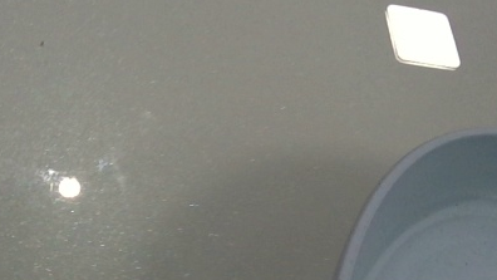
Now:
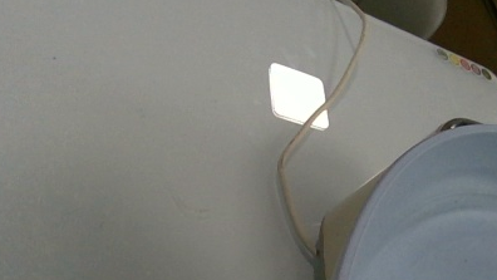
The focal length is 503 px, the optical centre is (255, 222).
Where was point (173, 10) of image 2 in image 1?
out of view
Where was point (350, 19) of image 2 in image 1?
out of view
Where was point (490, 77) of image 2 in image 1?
out of view
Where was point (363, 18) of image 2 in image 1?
out of view
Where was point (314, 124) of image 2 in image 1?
out of view
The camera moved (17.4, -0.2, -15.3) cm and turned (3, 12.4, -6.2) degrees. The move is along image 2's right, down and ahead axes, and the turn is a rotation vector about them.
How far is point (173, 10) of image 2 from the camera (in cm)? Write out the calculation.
Same point in image 1: out of view, so can't triangulate
Estimated depth ≈ 56.2 cm
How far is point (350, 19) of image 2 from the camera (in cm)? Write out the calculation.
Same point in image 1: out of view, so can't triangulate
Estimated depth ≈ 73.6 cm
